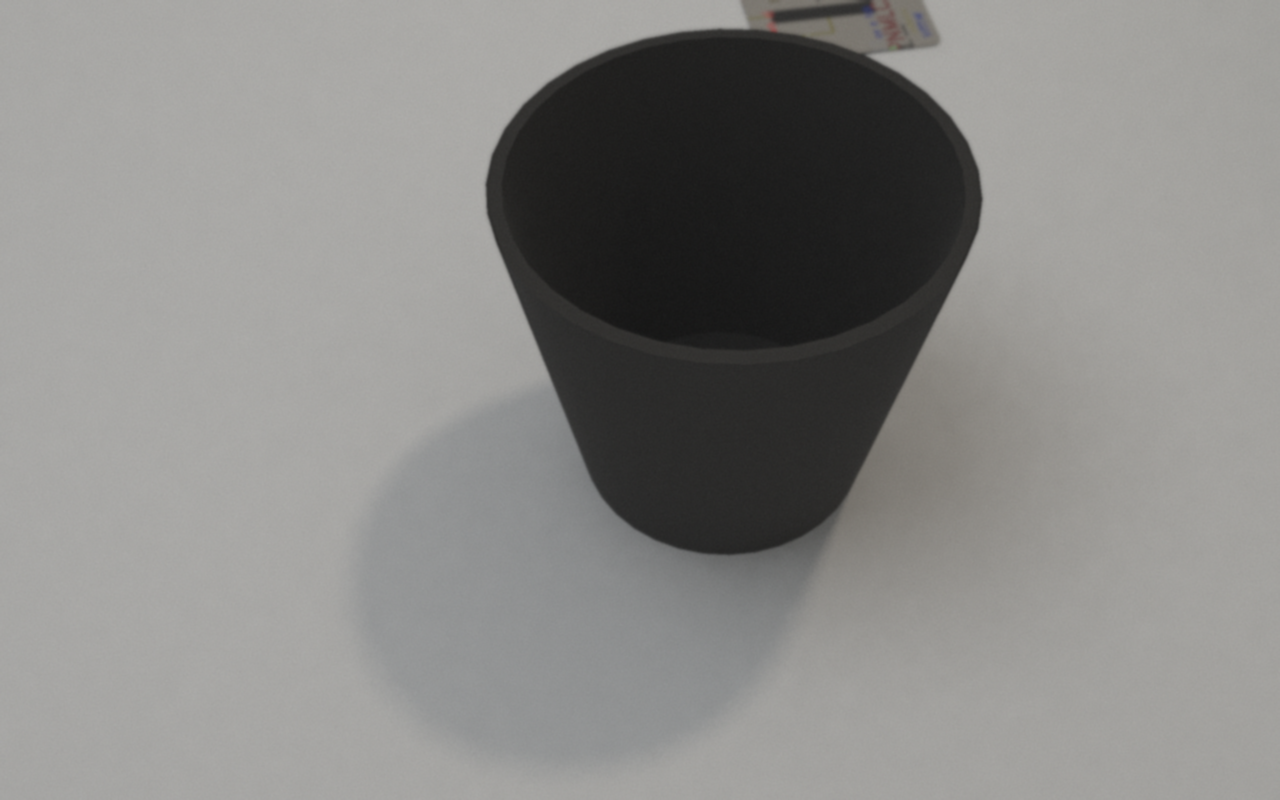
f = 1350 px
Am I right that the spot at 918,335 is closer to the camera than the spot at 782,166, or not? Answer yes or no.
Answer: yes
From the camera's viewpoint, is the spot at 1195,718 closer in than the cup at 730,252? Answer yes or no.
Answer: yes
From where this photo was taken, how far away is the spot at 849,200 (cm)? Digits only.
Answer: 28.5
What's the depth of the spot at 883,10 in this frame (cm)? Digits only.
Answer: 40.8
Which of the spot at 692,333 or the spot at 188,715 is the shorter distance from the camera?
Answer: spot at 188,715
